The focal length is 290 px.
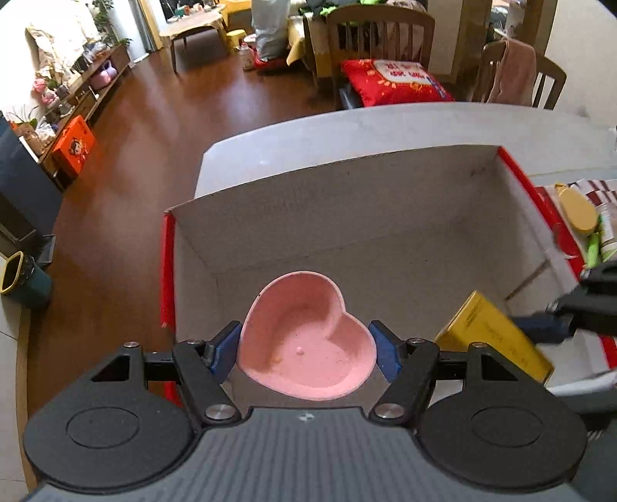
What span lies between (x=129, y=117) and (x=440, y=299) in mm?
2737

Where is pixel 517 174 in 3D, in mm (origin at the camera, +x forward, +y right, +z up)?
(182, 173, 68)

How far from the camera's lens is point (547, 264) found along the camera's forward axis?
165mm

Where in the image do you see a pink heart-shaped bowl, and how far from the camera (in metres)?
(305,339), 0.150 metres

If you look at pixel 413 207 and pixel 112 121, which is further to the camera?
pixel 112 121

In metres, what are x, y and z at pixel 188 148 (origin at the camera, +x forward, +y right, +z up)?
(1.604, -0.725, 0.678)

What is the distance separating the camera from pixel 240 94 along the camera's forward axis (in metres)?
1.881

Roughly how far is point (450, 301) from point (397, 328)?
0.060 meters

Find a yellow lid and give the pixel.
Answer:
(576,211)

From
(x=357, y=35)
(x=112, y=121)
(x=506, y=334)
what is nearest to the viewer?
(x=506, y=334)

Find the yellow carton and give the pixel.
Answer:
(494, 339)

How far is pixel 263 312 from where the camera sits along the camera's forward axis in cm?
15.0

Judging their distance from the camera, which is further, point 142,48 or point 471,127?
point 142,48

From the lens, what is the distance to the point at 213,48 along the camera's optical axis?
2594 millimetres

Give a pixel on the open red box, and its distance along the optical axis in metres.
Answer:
(386,185), 0.220 metres

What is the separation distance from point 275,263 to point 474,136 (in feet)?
1.167

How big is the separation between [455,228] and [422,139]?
0.159 metres

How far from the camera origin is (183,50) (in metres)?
2.742

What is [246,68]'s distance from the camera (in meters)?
2.087

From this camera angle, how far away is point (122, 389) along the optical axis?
0.202ft

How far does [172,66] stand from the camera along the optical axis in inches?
97.19

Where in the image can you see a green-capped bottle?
(608, 226)
